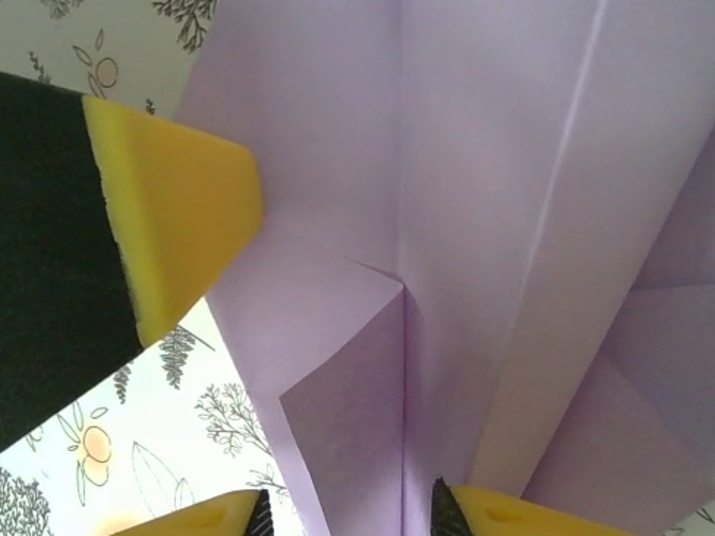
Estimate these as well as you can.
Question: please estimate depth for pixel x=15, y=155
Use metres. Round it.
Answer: 0.07 m.

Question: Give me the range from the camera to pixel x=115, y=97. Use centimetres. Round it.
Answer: 15 cm.

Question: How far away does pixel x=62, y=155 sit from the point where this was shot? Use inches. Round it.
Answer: 3 in.

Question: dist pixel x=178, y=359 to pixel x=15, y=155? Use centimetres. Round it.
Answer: 8 cm.

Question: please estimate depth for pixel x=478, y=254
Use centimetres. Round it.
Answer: 9 cm.

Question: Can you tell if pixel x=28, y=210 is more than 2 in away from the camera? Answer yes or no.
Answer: Yes.

